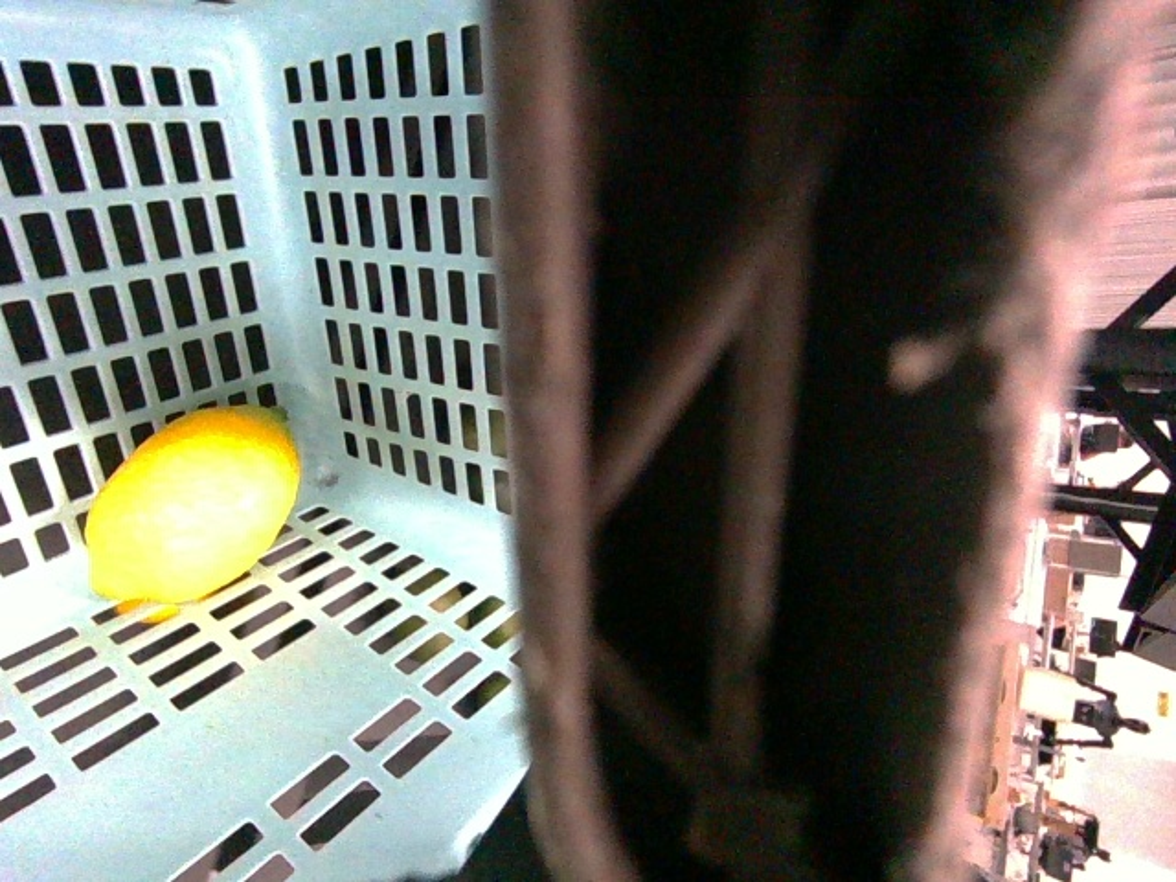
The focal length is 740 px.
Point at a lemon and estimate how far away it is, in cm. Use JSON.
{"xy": [197, 504], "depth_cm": 27.2}
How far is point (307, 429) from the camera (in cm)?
33.9
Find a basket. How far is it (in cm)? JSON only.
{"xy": [247, 193], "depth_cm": 29.8}
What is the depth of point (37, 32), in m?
0.23
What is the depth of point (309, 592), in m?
0.29
